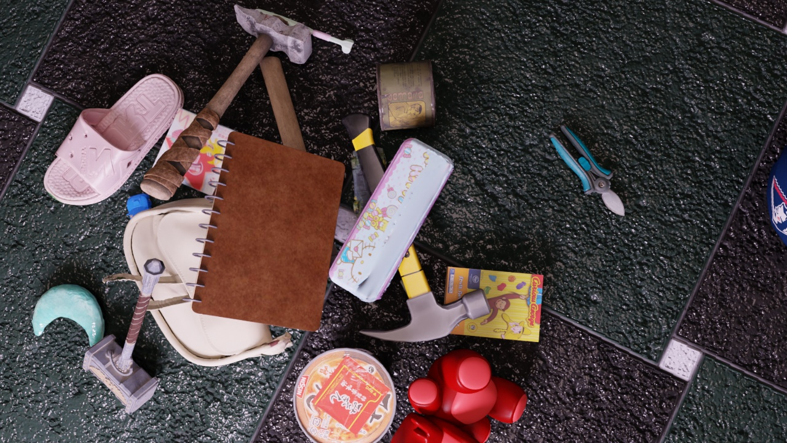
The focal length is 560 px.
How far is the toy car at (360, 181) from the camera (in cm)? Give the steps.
Edge pixels: (355, 151), (358, 215)
Real size across the line of sight: about 9.0 cm
Size in pixels = sqrt((358 - 355)^2 + (215 - 151)^2) = 64 px
Distance from the camera = focal length * real size / size in pixels = 560 * 9.0 / 64 = 78.8 cm
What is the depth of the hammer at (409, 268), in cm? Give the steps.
Edge pixels: (346, 116), (477, 318)
Real size across the line of sight: about 32.2 cm
Size in pixels = sqrt((477 - 346)^2 + (318 - 116)^2) = 241 px
Distance from the camera = focal length * real size / size in pixels = 560 * 32.2 / 241 = 74.8 cm
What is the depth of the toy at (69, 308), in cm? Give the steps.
Edge pixels: (31, 321), (104, 321)
Real size across the line of sight: about 10.4 cm
Size in pixels = 104 - 31 = 73 px
Distance from the camera = focal length * real size / size in pixels = 560 * 10.4 / 73 = 79.8 cm
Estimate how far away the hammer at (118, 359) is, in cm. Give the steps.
Edge pixels: (163, 263), (92, 373)
Real size across the line of sight: about 15.9 cm
Size in pixels = sqrt((163 - 92)^2 + (373 - 263)^2) = 131 px
Distance from the camera = focal length * real size / size in pixels = 560 * 15.9 / 131 = 68.0 cm
